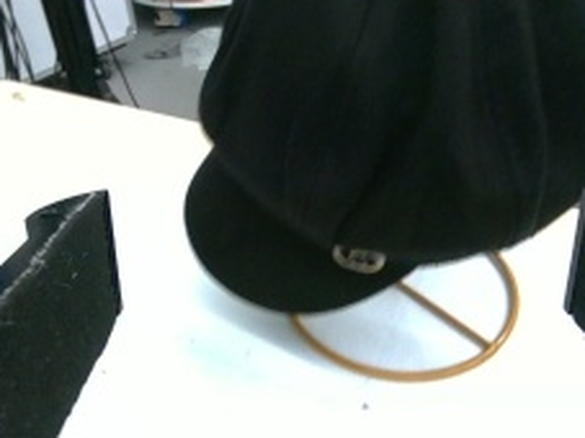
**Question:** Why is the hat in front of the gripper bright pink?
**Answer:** It's black, not pink.

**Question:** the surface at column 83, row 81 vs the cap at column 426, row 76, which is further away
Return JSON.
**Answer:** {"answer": "surface at column 83, row 81"}

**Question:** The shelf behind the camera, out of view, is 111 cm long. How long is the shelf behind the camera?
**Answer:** The shelf behind the camera is 111 cm long.

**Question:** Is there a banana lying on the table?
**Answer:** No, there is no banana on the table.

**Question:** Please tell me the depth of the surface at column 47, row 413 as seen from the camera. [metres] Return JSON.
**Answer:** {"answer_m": 0.075}

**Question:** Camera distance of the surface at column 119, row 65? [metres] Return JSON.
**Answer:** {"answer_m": 2.491}

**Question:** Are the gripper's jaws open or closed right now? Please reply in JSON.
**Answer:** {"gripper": "open"}

